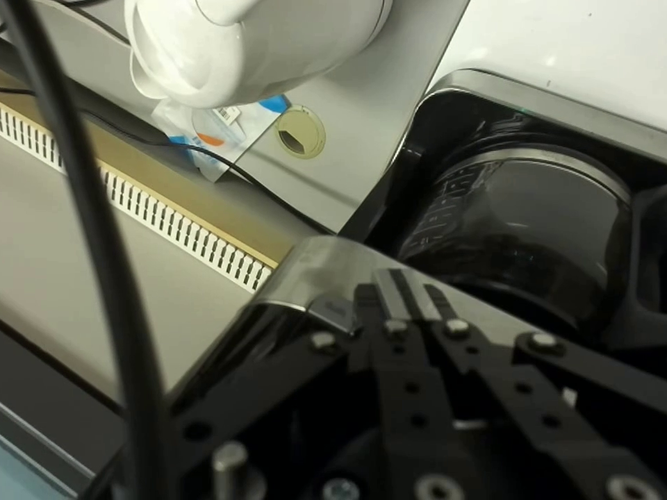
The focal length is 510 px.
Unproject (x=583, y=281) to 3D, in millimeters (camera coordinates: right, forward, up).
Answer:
(121, 257, -15)

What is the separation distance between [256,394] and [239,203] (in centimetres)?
63.7

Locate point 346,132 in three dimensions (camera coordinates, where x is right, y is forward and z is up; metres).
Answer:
(0.015, 0.617, 0.141)

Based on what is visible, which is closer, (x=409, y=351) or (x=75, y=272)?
(x=409, y=351)

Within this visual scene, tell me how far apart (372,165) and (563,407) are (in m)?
0.55

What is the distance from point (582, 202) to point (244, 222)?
0.42 m

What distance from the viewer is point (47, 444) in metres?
0.44

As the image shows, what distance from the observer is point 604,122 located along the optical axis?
335 mm

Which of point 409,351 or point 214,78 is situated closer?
point 409,351

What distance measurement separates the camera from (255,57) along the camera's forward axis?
1.181ft

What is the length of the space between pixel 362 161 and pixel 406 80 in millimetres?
114

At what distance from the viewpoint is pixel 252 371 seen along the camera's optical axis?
0.353 feet

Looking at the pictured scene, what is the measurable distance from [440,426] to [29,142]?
0.74m

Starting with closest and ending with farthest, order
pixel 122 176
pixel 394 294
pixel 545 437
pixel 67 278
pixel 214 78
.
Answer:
pixel 545 437 < pixel 394 294 < pixel 214 78 < pixel 67 278 < pixel 122 176

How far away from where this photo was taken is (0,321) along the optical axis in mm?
502

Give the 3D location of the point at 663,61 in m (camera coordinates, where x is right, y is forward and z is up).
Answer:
(0.202, 0.327, 0.116)

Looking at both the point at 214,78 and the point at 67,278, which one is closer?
the point at 214,78

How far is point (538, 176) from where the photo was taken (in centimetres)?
30.2

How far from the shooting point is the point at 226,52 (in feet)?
1.14

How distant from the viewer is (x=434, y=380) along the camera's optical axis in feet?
0.33

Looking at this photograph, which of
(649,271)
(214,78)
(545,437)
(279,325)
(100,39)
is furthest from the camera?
(100,39)

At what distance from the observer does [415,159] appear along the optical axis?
1.238 ft

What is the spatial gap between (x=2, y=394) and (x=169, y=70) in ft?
1.09
